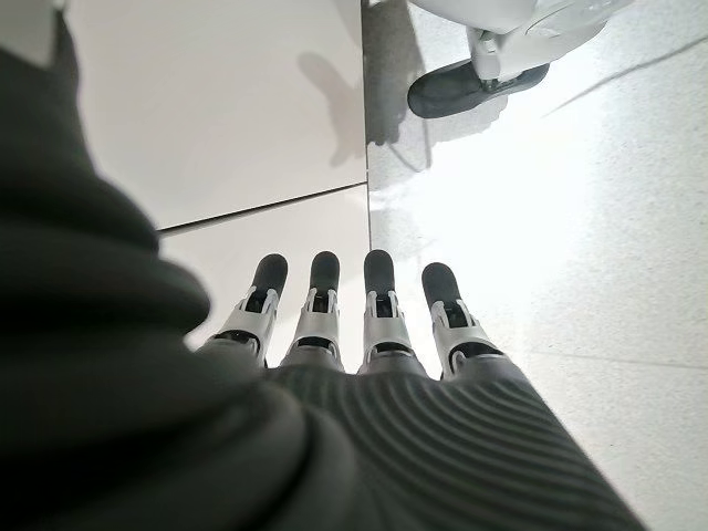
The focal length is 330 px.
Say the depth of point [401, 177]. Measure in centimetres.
55.9 centimetres
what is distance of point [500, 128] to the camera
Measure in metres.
0.491 metres
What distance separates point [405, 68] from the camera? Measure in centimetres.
50.1 centimetres
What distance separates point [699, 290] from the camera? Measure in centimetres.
45.8 centimetres
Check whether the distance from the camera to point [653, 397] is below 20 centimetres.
no
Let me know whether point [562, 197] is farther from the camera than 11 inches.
yes
